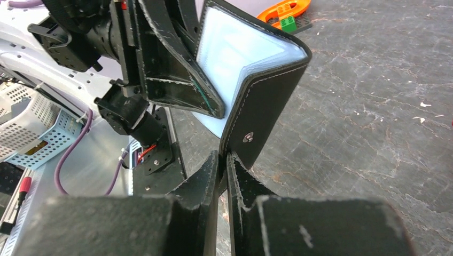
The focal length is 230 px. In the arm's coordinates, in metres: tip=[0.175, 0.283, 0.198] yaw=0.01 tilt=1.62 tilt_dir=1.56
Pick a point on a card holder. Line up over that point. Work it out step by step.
Card holder: pixel (254, 58)
Spot straight below the gripper: (294, 238)
Offset right in the picture ≈ 0.037 m (as if seen from straight overhead; perspective puts the point's pixel left of the landing spot)
Offset up in the picture ≈ 0.052 m
Picture right, in the arm's axes = (cos(yaw), sin(yaw)) = (cos(0.01), sin(0.01)) = (1.000, 0.010)
Picture up, in the arm's axes = (-sin(yaw), cos(yaw)) = (-0.010, 1.000)
Move = offset right × picture right + offset up × picture up = 0.037 × (1.000, 0.010) + 0.052 × (-0.010, 1.000) = (0.036, 0.052) m
Goal = tip + move = (0.175, 0.283) + (0.036, 0.052) = (0.211, 0.335) m
Length of the move = √(0.036² + 0.052²) = 0.063 m
Lined up already (within 0.02 m)? 0.063 ≥ 0.02, so no
